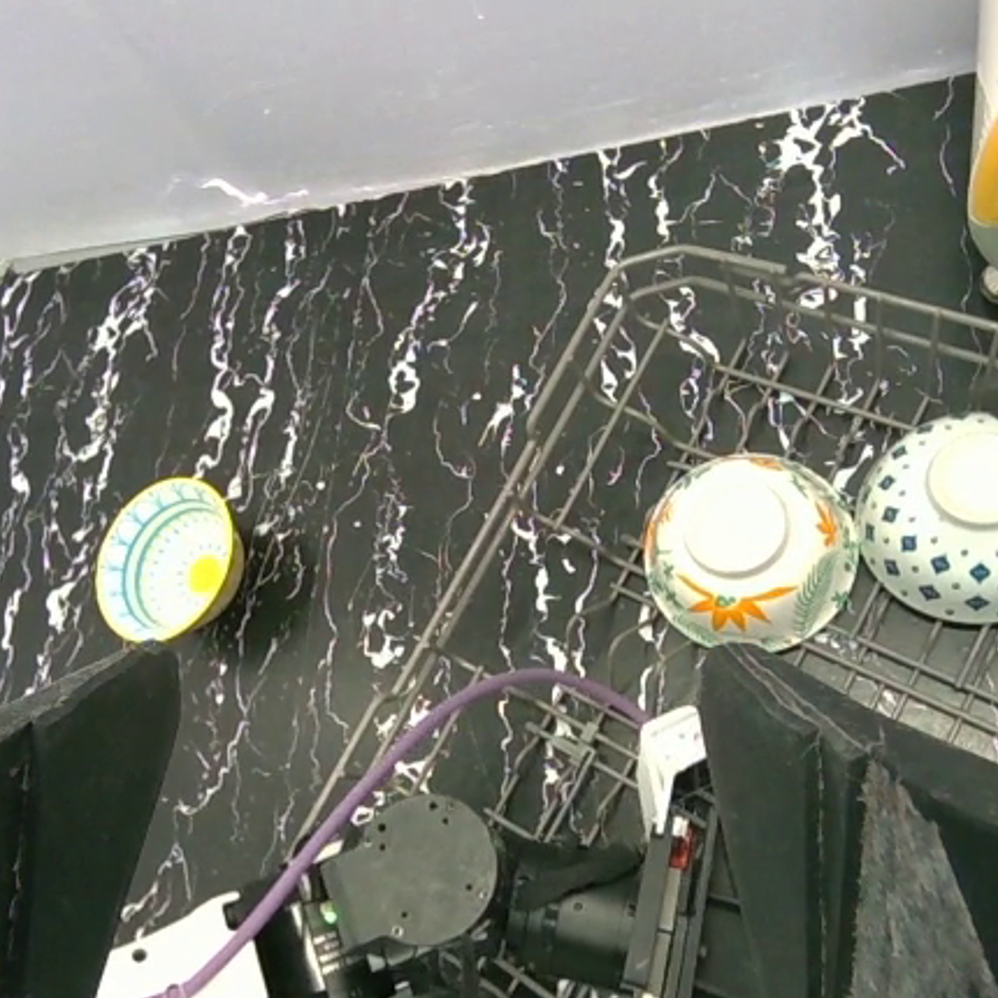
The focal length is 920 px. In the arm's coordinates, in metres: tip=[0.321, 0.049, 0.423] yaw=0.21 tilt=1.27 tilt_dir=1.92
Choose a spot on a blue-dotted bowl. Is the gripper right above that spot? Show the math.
Blue-dotted bowl: at (975, 516)
Where the gripper would land: (761, 825)
Offset right in the image ≈ 0.126 m
Offset up in the image ≈ 0.137 m
Image right, in the arm's axes = (cos(yaw), sin(yaw)) = (cos(0.21), sin(0.21)) = (0.978, 0.208)
Image up, in the arm's axes = (-sin(yaw), cos(yaw)) = (-0.208, 0.978)
Move = offset right × image right + offset up × image up = 0.126 × (0.978, 0.208) + 0.137 × (-0.208, 0.978) = (0.095, 0.160) m
New position = tip + move = (0.321, 0.049) + (0.095, 0.160) = (0.416, 0.209) m
Distance to move = √(0.095² + 0.160²) = 0.186 m
Lined up (within 0.02 m)? 0.186 ≥ 0.02, so no
